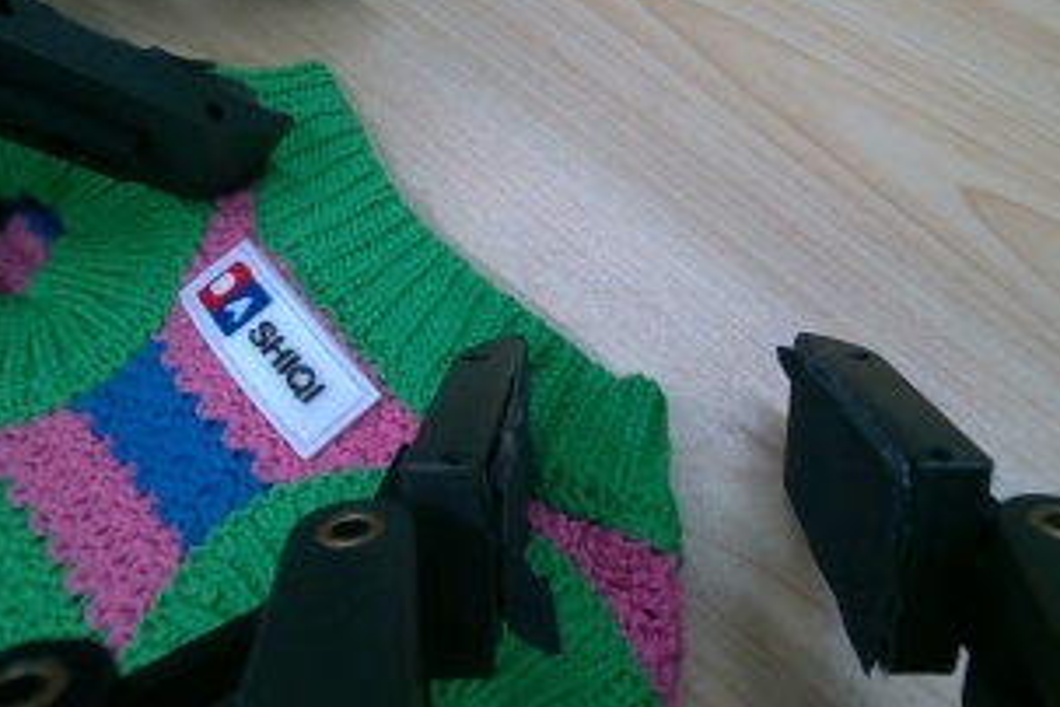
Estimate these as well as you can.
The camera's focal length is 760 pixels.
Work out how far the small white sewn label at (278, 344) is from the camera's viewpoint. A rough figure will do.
10 centimeters
